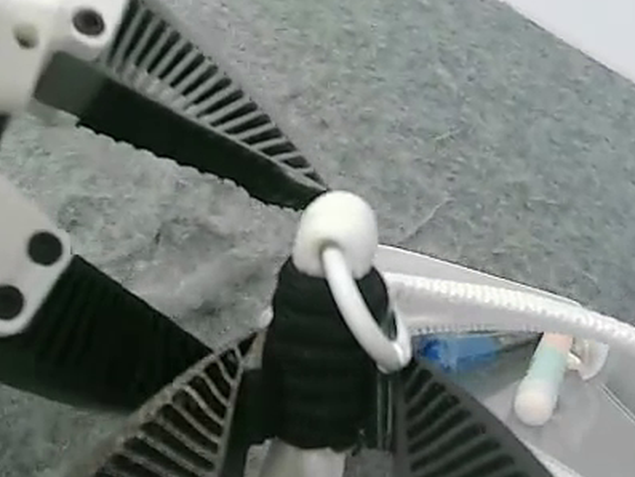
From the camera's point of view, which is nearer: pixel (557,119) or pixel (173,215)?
pixel (173,215)
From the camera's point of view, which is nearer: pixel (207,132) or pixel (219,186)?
pixel (207,132)
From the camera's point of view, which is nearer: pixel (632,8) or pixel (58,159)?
pixel (58,159)
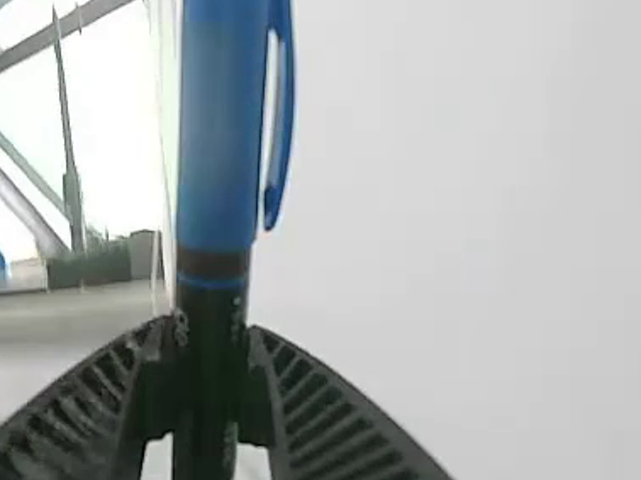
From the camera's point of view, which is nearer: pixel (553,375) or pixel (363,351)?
pixel (553,375)
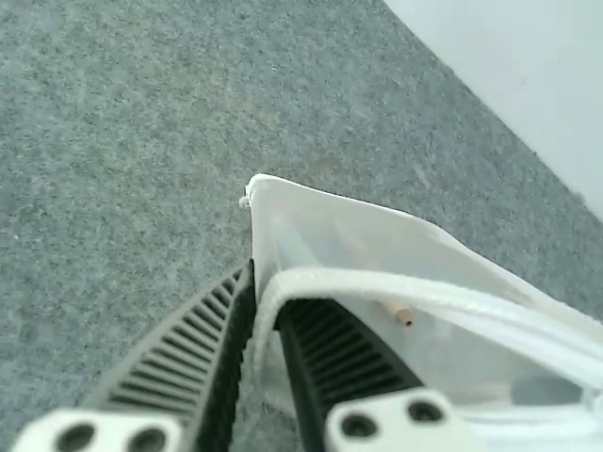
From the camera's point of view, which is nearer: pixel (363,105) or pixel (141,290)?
pixel (141,290)
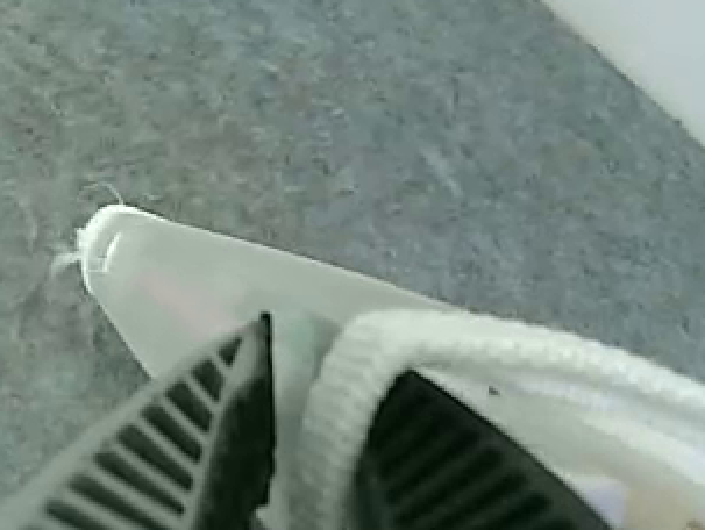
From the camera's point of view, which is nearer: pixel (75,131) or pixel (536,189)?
pixel (75,131)
